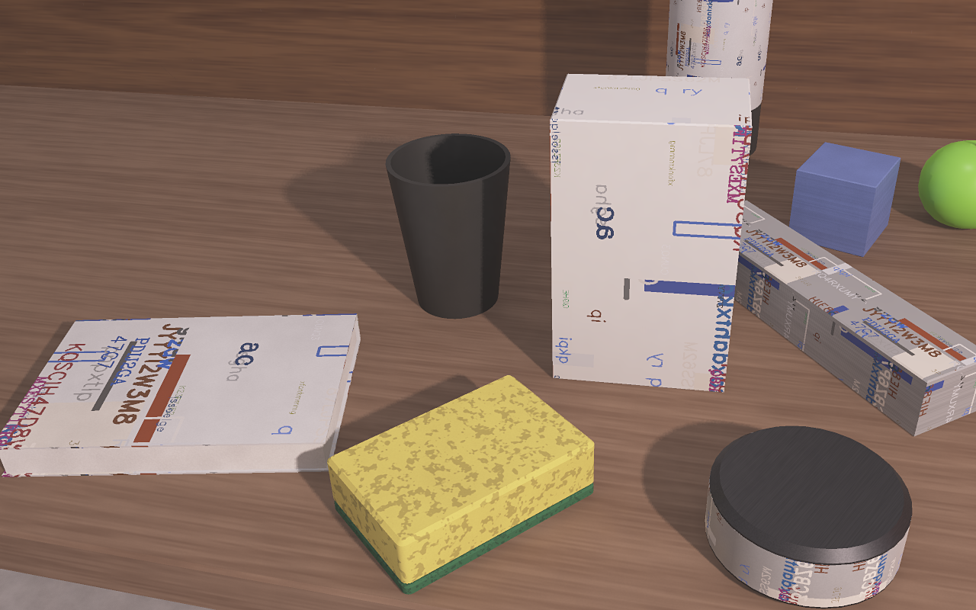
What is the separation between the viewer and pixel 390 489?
44.5cm

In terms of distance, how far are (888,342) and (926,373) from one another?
2.9 centimetres

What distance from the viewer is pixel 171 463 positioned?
1.661 ft

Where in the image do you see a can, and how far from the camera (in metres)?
(807, 516), 0.416 metres

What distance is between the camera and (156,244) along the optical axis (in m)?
0.72

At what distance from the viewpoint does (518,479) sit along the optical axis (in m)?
0.45

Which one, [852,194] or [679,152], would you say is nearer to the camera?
[679,152]

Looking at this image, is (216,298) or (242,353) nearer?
(242,353)

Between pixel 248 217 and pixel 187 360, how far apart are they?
20.9 cm

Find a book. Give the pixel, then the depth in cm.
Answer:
(187, 397), 53.0 cm

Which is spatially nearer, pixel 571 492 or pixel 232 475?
pixel 571 492

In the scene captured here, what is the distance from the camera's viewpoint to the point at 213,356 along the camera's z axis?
0.56 meters

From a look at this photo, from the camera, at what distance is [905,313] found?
53.7 centimetres

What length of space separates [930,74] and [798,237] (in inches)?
16.60

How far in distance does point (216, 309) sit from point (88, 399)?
0.12 metres

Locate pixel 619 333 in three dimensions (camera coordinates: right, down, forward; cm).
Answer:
(7.1, 1.5, 53.5)

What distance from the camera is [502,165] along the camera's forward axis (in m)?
0.57

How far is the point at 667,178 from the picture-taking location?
1.577 feet

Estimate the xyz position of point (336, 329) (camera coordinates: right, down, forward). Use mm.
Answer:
(-88, 14, 578)
